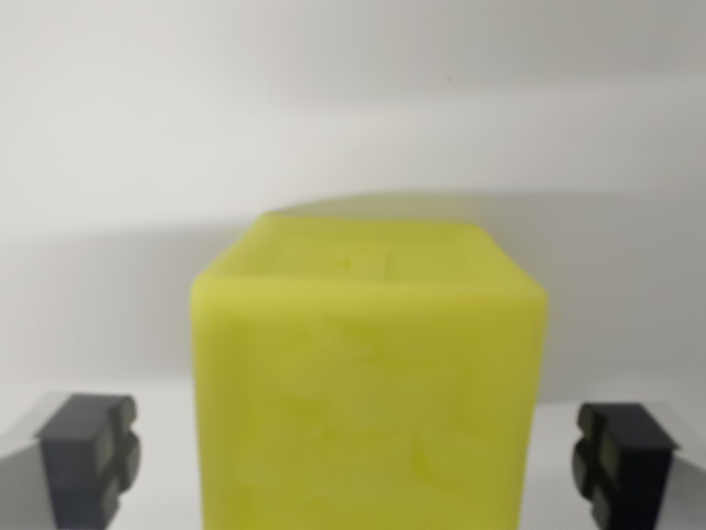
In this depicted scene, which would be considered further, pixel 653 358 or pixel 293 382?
pixel 653 358

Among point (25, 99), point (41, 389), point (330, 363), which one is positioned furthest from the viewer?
point (41, 389)

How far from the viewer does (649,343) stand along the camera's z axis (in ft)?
0.481

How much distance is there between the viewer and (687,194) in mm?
136

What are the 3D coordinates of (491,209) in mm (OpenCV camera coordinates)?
(32, -14, 137)

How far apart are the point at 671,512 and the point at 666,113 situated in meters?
0.088

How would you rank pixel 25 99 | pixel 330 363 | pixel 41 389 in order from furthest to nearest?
pixel 41 389 > pixel 25 99 > pixel 330 363

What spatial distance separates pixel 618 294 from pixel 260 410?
9.9 centimetres

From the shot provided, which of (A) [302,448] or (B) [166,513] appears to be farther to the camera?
(B) [166,513]

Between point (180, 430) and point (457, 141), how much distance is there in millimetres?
107

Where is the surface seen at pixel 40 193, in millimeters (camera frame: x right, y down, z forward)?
(-78, -18, 137)

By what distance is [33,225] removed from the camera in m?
0.139

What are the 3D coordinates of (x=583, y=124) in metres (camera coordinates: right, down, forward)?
(0.052, -0.033, 0.131)

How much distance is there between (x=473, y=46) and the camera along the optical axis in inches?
4.99

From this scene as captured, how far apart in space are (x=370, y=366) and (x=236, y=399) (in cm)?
2.1

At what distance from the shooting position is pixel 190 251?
0.461ft

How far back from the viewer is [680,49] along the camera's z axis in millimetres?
127

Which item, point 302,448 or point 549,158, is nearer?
point 302,448

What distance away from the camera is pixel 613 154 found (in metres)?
0.133

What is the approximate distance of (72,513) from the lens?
9.0 centimetres

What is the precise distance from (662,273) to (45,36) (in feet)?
0.515

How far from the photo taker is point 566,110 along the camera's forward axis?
131 millimetres

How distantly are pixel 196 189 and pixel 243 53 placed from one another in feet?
0.110
